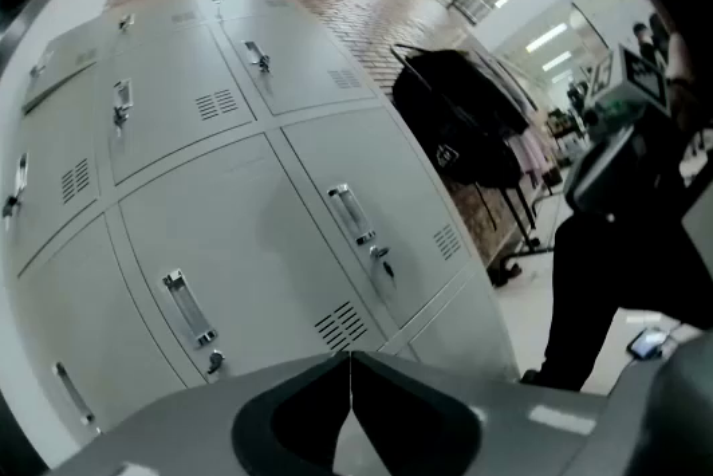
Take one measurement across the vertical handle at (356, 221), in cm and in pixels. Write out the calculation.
Physical span: about 10.9 cm
Edges: (336, 186), (368, 241)
Apparent span = sqrt((368 - 336)^2 + (241 - 186)^2) = 64 px
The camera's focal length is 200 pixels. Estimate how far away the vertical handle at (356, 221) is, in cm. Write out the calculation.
Distance from the camera = focal length * physical span / apparent span = 200 * 10.9 / 64 = 34.1 cm
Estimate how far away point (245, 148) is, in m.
0.280
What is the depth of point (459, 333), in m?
0.408
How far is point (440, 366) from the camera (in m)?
0.376
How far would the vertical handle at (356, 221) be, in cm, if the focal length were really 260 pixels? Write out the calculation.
Distance from the camera = focal length * physical span / apparent span = 260 * 10.9 / 64 = 44.3 cm
